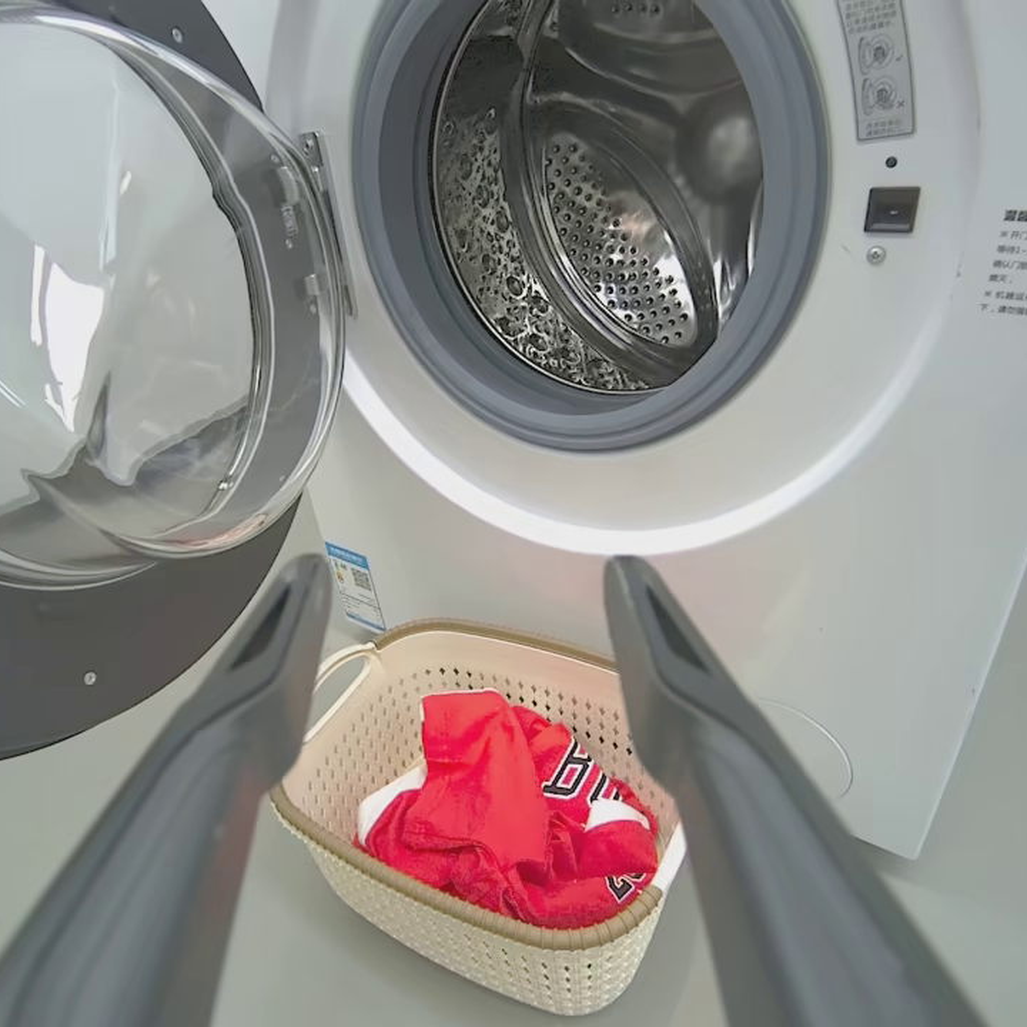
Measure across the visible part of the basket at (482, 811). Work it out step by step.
True span ≈ 23.2 cm
Opposite edges: (425, 955), (550, 643)
Apparent span = √((550 - 425)² + (955 - 643)²) = 336 px
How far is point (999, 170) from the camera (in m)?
0.270
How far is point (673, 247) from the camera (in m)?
0.569
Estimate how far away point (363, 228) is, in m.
0.452
